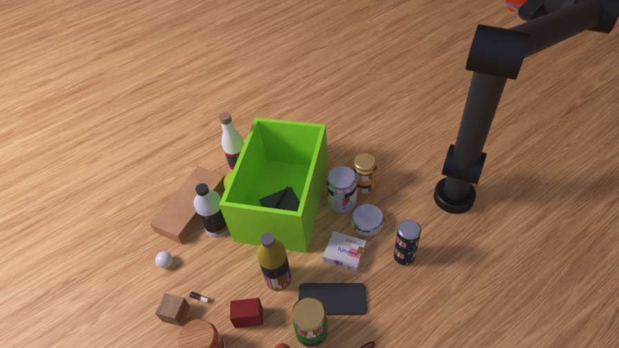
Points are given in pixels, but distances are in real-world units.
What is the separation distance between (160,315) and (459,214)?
0.790m

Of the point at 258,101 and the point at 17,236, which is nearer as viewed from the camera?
the point at 17,236

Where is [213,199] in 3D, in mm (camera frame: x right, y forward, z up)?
(-237, 1104, -62)

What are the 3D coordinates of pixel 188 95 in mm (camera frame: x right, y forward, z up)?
(-428, 1583, 279)

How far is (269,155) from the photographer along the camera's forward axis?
1.336 meters

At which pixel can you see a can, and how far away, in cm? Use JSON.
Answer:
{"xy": [407, 242], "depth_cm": 101.5}

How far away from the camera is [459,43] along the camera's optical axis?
5.448 feet

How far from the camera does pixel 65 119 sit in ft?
5.087

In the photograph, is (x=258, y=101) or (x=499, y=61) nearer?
(x=499, y=61)

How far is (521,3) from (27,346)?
61.71 inches

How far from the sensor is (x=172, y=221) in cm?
118.7

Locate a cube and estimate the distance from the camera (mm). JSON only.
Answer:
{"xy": [173, 309], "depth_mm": 1023}

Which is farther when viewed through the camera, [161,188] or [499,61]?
[161,188]

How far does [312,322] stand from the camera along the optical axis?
92.1cm

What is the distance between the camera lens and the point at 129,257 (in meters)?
1.179

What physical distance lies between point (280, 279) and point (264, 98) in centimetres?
72.0

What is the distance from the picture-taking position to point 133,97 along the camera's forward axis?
1.600 metres

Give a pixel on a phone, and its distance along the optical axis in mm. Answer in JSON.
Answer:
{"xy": [337, 297], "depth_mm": 1058}

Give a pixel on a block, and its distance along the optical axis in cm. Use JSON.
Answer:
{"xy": [246, 313], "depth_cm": 99.7}

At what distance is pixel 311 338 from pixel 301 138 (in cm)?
54.1

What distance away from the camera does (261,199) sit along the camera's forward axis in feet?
4.114
